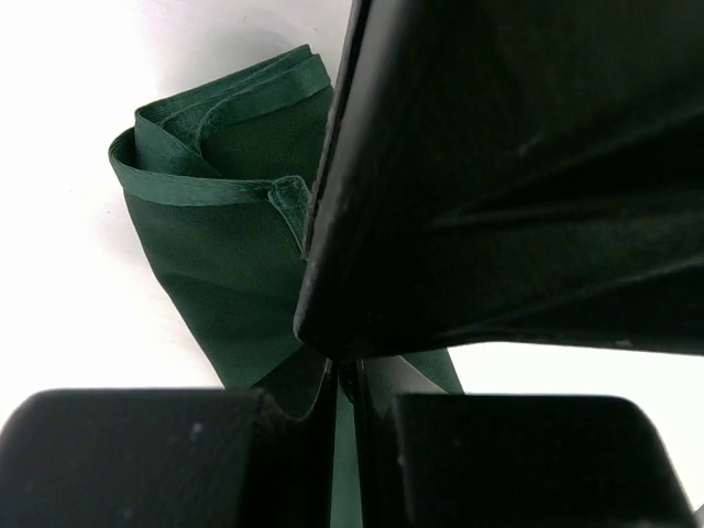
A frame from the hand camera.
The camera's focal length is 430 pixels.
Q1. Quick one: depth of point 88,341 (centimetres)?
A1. 16.7 cm

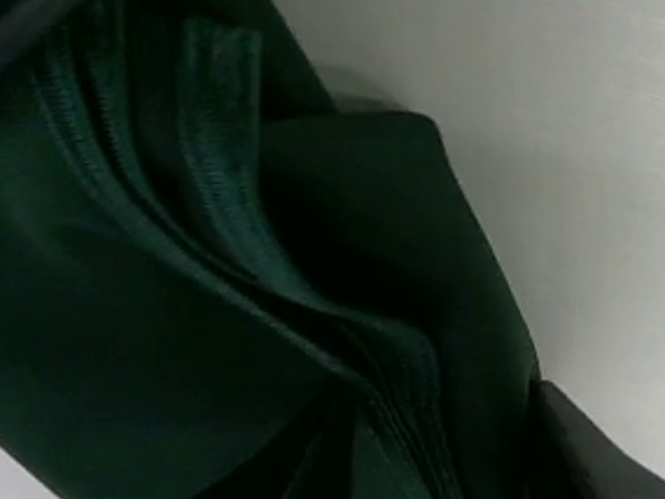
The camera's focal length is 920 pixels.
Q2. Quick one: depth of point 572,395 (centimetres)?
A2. 14.6 cm

